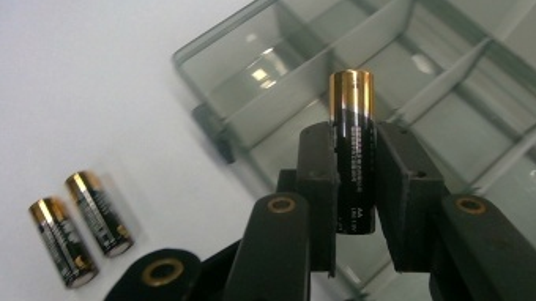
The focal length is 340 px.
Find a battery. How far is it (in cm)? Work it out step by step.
Pixel: (67, 249)
Edges: (41, 198), (84, 283)
Apparent span = √((84 − 41)² + (283 − 198)²) = 95 px
Real span ≈ 5.1 cm
Depth = focal length × real span / apparent span = 340 × 5.1 / 95 = 18.3 cm
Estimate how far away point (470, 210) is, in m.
0.066
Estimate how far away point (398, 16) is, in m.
0.194
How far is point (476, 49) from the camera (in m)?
0.166
